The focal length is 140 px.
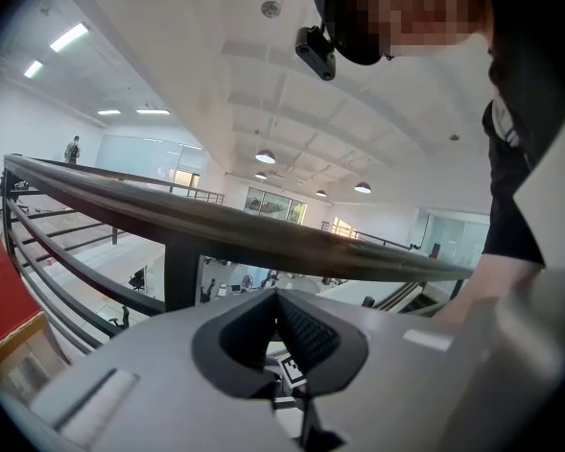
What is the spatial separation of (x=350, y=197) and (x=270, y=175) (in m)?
3.773

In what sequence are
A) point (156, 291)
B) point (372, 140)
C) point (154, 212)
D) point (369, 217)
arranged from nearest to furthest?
point (154, 212) < point (156, 291) < point (372, 140) < point (369, 217)

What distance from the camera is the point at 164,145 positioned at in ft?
11.883

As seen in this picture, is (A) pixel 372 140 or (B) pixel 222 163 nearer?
(A) pixel 372 140

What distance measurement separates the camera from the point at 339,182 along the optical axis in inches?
257.04

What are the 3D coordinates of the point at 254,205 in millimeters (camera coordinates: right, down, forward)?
(-1397, -1014, 7170)

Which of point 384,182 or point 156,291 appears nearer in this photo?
point 156,291

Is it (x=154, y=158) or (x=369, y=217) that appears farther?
(x=369, y=217)

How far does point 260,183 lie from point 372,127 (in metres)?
5.370

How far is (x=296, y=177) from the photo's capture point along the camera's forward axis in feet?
22.012

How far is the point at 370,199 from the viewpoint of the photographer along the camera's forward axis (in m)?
4.801

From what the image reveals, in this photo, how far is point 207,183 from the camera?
454.2 centimetres

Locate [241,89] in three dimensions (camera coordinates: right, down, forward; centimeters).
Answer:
(-96.2, -326.9, 262.3)

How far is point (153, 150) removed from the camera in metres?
3.514

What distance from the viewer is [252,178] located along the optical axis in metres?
6.896

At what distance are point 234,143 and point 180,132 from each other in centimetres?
217.7

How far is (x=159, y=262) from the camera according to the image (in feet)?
7.458

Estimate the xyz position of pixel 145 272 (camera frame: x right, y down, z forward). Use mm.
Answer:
(-3363, 1165, 2682)

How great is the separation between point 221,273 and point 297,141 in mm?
6302

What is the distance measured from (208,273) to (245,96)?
6575mm

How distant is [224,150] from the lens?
4.676 m

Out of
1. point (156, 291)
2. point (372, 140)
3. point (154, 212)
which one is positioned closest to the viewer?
point (154, 212)

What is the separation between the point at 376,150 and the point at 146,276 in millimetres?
7350
